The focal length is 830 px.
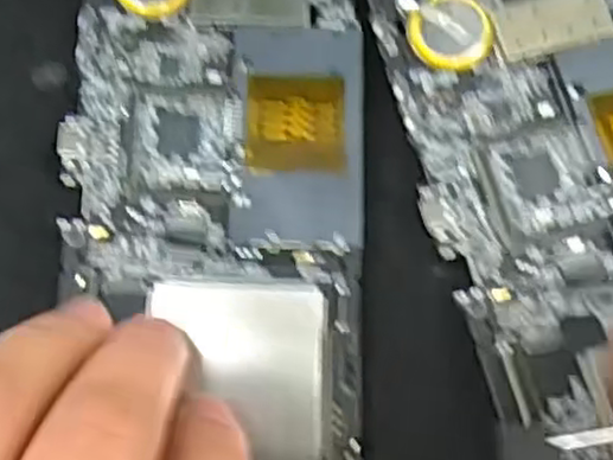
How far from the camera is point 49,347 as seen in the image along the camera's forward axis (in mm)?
150

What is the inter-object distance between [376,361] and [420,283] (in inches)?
0.87

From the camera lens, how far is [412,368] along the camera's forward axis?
0.693ft

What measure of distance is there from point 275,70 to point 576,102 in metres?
0.08

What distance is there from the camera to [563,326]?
208 mm

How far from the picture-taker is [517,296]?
0.21 metres

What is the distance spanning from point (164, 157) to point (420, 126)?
0.07 metres

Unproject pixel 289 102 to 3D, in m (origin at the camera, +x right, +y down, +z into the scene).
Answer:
(-0.004, -0.032, 0.210)

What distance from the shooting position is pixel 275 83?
0.688ft

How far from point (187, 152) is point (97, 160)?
0.90 inches

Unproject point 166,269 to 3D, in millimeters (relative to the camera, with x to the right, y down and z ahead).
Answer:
(-34, 10, 202)

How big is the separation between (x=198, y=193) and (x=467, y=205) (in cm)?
6.7

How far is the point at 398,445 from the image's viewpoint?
0.21 m

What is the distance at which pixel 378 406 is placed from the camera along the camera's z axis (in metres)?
0.21

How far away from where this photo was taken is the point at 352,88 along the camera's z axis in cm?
21.2

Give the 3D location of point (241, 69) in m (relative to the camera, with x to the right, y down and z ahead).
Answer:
(-0.017, -0.041, 0.211)

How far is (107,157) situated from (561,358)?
0.12 m

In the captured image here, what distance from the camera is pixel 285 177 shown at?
206 mm
